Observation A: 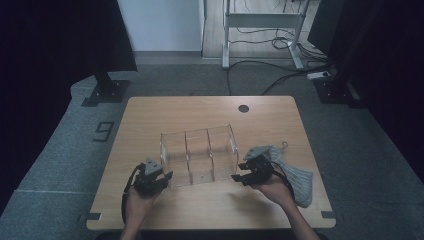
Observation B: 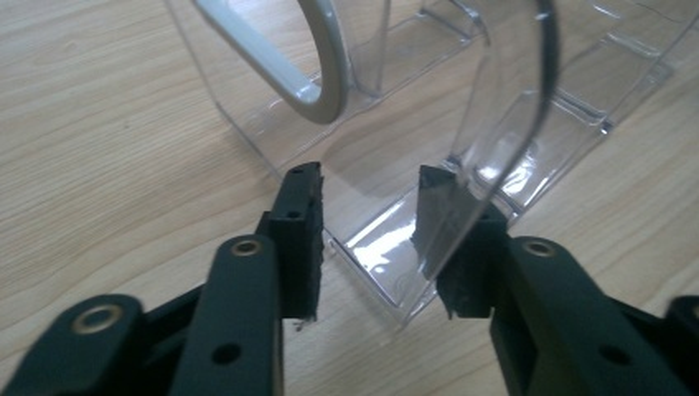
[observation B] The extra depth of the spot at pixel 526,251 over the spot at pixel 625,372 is 0.03 m.
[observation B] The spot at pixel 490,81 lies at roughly 0.22 m from the camera.
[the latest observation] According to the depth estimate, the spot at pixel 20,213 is 0.18 m from the camera.
